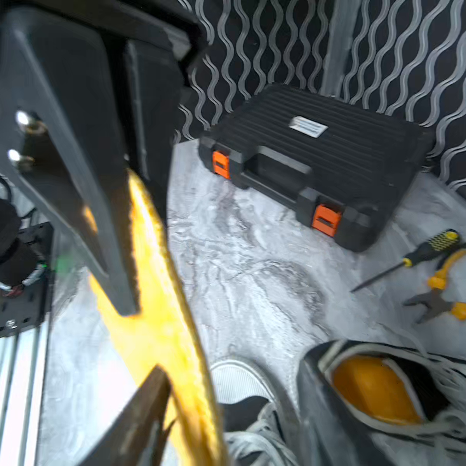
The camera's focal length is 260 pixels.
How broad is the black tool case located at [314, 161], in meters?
around 0.366 m
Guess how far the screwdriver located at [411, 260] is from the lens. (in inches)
around 15.6 in
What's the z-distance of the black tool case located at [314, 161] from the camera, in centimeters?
around 45.2 cm
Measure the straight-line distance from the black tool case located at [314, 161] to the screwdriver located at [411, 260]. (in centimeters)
around 20.9 cm
